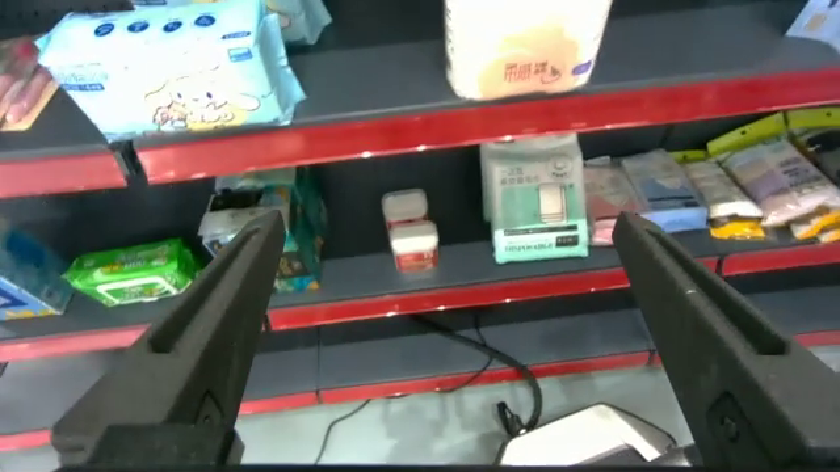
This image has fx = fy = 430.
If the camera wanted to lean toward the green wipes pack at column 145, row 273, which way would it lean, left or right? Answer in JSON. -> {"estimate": "left"}
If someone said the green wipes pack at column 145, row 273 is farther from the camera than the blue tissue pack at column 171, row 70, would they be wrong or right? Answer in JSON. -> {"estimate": "right"}
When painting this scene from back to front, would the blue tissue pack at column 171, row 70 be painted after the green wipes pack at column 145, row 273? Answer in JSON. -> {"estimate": "yes"}
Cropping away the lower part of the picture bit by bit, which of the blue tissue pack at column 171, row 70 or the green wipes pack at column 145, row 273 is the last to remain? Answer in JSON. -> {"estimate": "the blue tissue pack"}
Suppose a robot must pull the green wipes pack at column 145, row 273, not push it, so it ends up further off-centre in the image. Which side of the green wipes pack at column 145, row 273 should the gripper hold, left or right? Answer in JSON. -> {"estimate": "left"}
